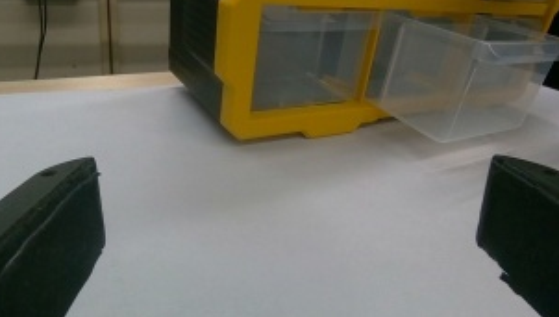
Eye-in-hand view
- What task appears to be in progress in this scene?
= Possibly opening or closing a drawer.
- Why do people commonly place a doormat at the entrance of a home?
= A doormat allows people to wipe dirt and moisture from their shoes before they enter.
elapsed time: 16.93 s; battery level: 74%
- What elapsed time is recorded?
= The recorded elapsed time is 16.93 s.
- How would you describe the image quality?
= Slightly soft and somewhat grainy.
- Which one is closer up, the point at (x=37, y=193) or the organizer near (x=247, y=36)?
= point at (x=37, y=193)
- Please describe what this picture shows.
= The picture shows a yellow and black storage unit with clear plastic drawers, one of them pulled open, on a white surface, with two dark gripper fingers at the lower edges.
